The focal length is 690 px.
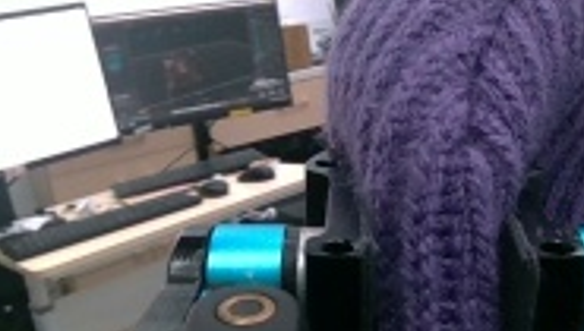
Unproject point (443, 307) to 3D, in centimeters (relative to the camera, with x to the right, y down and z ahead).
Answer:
(1.9, 1.7, 8.2)

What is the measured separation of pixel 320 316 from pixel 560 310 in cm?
2.9

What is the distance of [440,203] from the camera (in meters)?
0.084

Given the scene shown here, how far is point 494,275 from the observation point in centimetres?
8.3

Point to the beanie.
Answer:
[563,111]

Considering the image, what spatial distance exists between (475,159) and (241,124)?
2668mm

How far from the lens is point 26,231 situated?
1.637 m

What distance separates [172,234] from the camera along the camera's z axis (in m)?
1.525

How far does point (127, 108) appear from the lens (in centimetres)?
193.0

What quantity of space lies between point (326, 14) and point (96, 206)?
6.187 ft

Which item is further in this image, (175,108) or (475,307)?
(175,108)

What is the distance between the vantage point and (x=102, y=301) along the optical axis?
189.9cm

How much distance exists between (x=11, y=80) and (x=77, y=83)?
154 millimetres

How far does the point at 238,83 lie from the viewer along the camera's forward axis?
2.026 meters

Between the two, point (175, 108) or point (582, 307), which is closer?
point (582, 307)

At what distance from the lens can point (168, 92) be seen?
1966 mm

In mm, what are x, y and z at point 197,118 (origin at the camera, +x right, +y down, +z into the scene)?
(-265, -135, 1996)
